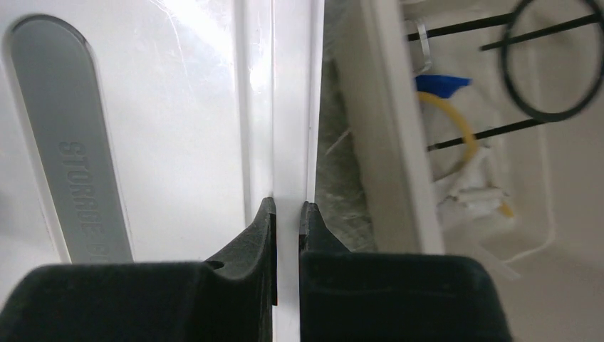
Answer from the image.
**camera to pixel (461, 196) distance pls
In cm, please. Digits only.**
33.0

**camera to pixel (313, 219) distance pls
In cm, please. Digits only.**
11.7

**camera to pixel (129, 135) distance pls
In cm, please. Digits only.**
13.7

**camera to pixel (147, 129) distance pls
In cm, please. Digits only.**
13.7

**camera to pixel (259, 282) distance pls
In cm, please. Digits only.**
7.4

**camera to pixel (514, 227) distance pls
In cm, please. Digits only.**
34.5

